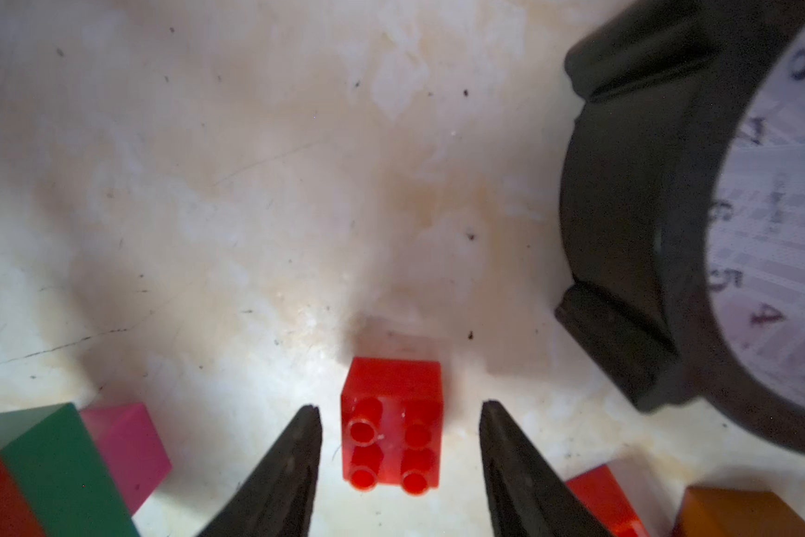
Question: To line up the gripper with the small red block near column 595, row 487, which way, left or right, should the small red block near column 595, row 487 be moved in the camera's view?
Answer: left

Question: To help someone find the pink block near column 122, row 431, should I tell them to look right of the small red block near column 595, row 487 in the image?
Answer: no

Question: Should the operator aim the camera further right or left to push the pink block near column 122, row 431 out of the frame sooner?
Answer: right

